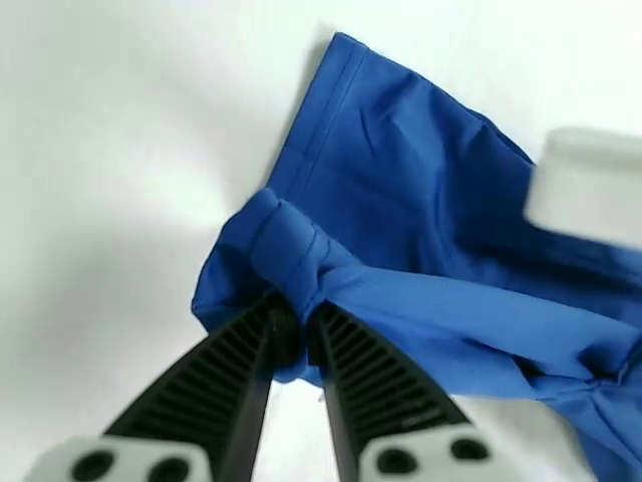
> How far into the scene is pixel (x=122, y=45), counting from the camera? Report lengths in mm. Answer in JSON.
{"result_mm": 254}
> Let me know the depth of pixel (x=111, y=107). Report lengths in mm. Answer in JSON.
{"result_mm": 256}
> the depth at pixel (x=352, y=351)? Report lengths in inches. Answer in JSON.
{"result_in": 4.2}
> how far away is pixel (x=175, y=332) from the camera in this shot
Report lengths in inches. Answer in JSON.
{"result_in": 10.3}
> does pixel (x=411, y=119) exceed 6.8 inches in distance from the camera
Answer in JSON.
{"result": true}
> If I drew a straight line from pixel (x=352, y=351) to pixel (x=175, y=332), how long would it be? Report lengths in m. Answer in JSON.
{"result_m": 0.184}
